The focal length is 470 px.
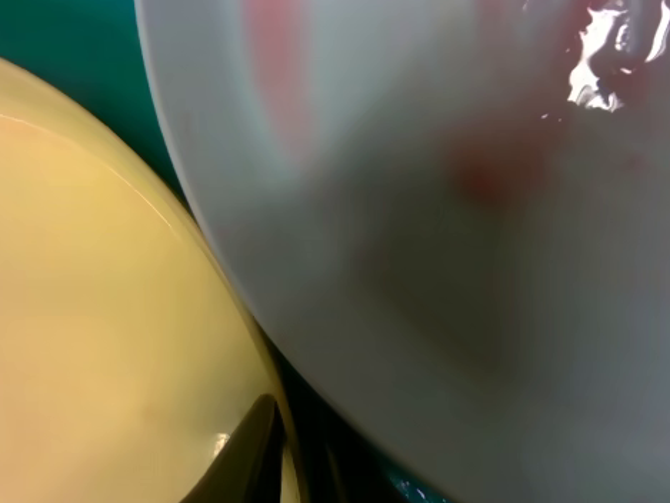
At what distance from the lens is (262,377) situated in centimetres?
9.9

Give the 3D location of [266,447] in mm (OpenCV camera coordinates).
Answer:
(-11, 31, 71)

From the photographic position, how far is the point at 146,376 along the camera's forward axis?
0.11m

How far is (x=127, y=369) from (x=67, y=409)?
2.1 centimetres

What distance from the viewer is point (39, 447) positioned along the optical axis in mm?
113

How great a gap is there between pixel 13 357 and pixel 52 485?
0.04 m

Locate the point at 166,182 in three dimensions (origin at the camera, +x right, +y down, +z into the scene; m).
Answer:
(-0.037, -0.015, 0.098)

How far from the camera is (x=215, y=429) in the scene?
10.3 cm

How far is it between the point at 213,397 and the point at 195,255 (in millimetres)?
32

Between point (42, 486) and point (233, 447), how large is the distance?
0.271 ft

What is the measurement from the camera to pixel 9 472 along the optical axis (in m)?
0.12

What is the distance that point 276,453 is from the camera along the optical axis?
7.7 centimetres

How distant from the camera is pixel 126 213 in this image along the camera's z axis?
10.2cm

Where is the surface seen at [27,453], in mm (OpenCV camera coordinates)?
(-80, 53, 114)

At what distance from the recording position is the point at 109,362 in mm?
108

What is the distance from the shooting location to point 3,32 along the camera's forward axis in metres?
0.10

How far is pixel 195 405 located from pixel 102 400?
1.01 inches
